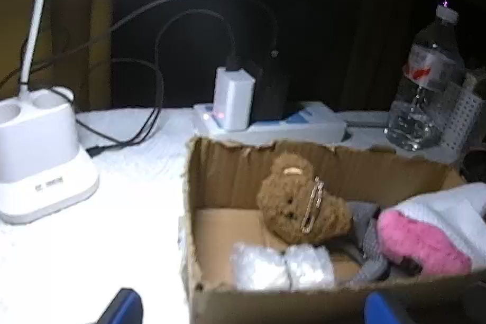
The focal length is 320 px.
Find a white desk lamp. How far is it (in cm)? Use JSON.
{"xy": [35, 163], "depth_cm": 24.3}
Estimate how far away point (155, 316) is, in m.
0.194
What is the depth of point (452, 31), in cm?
33.3
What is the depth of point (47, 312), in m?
0.175
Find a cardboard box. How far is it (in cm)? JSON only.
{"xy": [275, 306], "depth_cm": 16.5}
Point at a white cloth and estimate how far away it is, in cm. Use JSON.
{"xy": [455, 211], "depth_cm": 24.4}
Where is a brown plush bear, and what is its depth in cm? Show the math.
Position in the image: (299, 205)
Edge pixels: (268, 174), (328, 240)
Apparent size = sqrt((328 - 268)**2 + (240 - 174)**2) = 89 px
Actual size ~ 6.8 cm
Depth = focal length * actual size / apparent size = 320 * 6.8 / 89 = 24.4 cm
